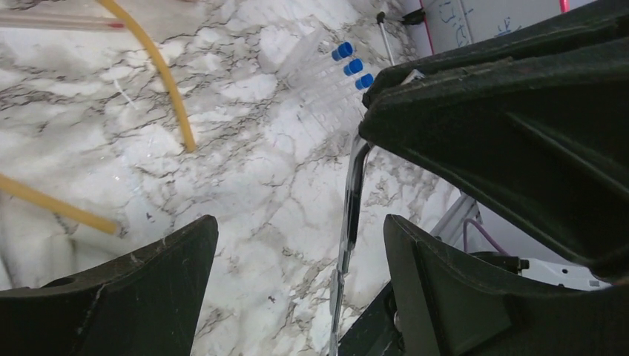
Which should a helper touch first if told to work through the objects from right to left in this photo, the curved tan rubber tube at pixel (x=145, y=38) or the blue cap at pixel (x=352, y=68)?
the blue cap
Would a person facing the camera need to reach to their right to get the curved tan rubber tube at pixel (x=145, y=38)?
yes
